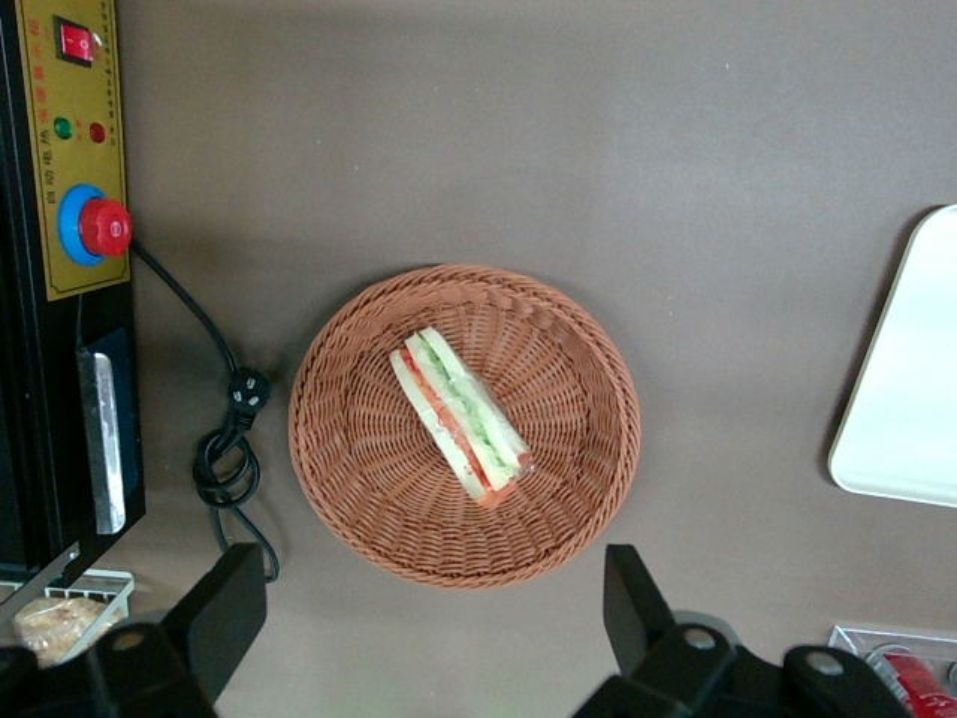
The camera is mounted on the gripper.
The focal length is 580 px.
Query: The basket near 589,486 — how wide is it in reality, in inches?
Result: 11.4
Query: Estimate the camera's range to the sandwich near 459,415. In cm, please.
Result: 43.4
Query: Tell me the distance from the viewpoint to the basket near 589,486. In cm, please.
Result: 51.7
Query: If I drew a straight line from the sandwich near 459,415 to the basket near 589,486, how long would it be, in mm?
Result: 157
